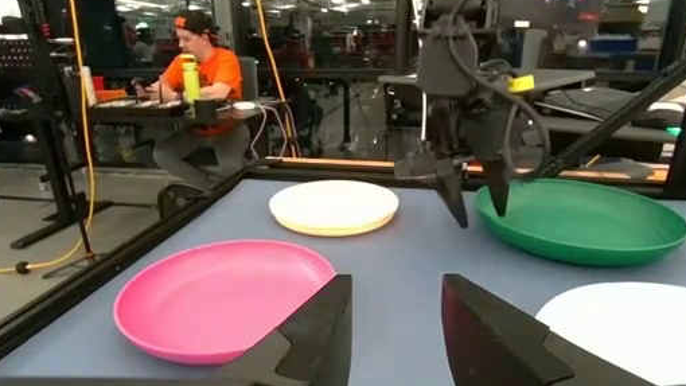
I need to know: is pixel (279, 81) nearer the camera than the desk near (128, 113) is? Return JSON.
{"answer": false}

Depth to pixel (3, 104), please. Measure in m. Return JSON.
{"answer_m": 2.090}

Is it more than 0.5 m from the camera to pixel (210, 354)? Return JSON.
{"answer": false}

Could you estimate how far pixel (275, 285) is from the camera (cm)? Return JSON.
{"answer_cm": 44.3}

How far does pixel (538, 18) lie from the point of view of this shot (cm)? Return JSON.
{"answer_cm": 103.5}

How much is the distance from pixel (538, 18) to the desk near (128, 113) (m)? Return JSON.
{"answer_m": 1.751}

